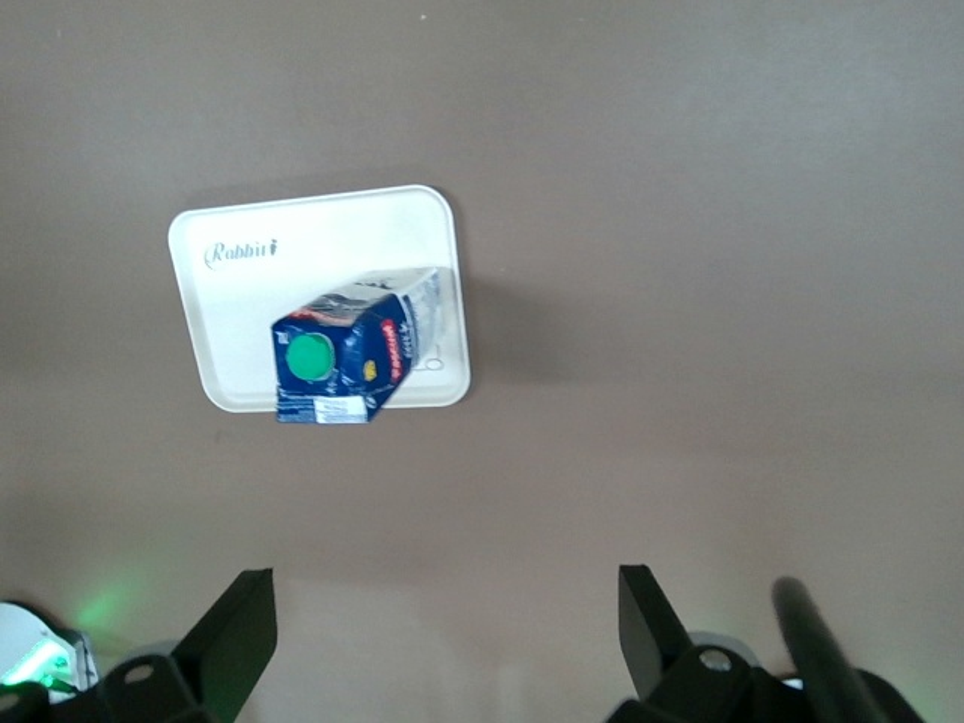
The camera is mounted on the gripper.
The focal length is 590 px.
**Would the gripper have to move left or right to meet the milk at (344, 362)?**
Left.

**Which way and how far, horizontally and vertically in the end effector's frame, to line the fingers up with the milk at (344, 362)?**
82 mm left and 34 mm up.

